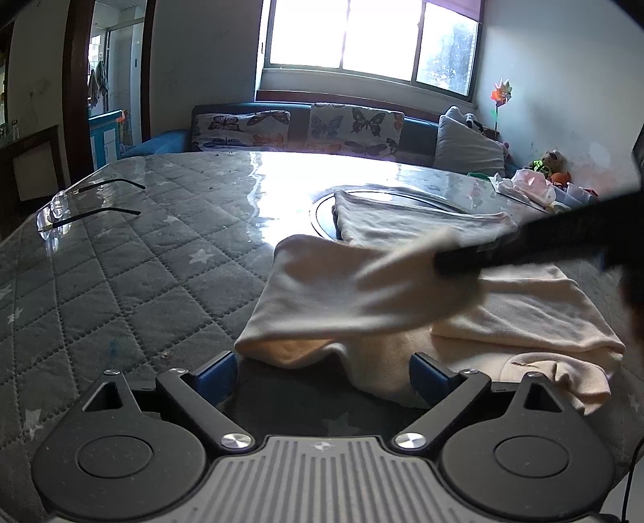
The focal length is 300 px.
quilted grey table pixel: [141, 257]
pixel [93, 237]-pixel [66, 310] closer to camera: pixel [66, 310]
